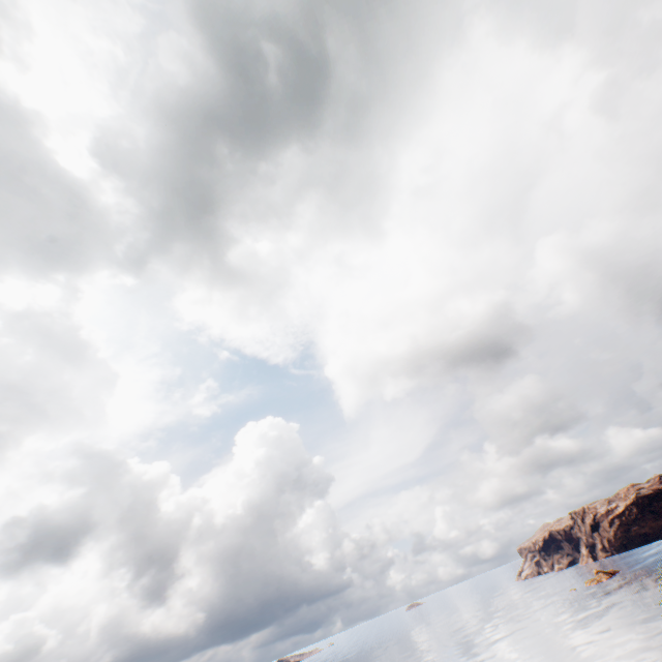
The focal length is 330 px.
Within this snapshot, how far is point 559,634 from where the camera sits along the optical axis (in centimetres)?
5381

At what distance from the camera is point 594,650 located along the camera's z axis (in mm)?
42156

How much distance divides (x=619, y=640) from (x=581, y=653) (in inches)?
189

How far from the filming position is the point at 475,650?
65.6 meters

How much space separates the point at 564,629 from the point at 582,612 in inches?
343

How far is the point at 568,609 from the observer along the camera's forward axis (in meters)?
66.8

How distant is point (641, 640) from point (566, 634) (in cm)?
1732

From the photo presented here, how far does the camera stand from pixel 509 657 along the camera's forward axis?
5278cm

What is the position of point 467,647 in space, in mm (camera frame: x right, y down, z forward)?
(29100, 67604, 70812)

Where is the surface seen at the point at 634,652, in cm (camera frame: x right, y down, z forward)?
(3408, 3605, 3716)

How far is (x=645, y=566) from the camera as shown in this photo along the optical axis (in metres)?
76.2

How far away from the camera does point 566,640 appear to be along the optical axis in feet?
163

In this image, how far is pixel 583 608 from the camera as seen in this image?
2477 inches

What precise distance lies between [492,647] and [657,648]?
121 ft

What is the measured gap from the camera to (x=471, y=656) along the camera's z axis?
62.4m

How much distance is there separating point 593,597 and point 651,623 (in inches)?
1290

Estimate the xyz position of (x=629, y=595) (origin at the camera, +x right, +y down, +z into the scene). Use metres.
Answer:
(53.50, 47.38, 59.34)
